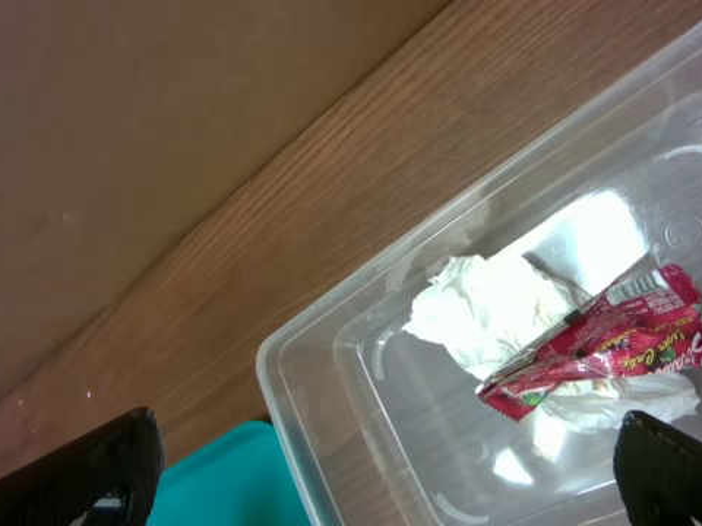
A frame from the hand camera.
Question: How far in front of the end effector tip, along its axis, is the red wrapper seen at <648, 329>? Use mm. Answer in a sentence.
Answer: For the fingertips to be even with the red wrapper seen at <648, 329>, the arm must advance 140 mm.

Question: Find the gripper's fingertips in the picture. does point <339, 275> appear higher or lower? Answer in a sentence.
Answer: In the picture, point <339, 275> appears higher than the gripper's fingertips.

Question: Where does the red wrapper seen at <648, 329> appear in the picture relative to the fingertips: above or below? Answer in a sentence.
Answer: The red wrapper seen at <648, 329> appears above the fingertips in the picture.

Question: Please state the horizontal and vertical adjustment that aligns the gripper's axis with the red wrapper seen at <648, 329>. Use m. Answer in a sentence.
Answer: In gripper coordinates, pointing the fingers straight at the red wrapper seen at <648, 329> calls for a shift of 0.137 m right and 0.064 m down.

